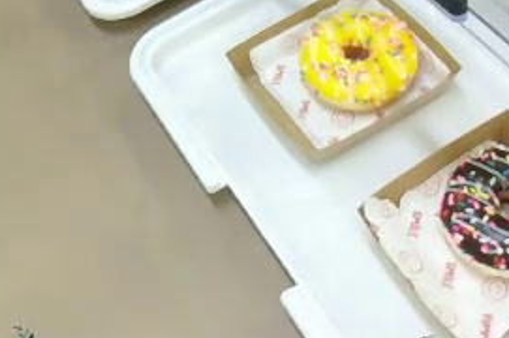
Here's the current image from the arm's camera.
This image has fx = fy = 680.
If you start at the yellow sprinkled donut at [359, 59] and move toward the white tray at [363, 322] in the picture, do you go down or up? down
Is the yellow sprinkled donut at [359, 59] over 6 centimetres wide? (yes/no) yes
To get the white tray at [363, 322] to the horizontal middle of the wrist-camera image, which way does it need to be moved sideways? left
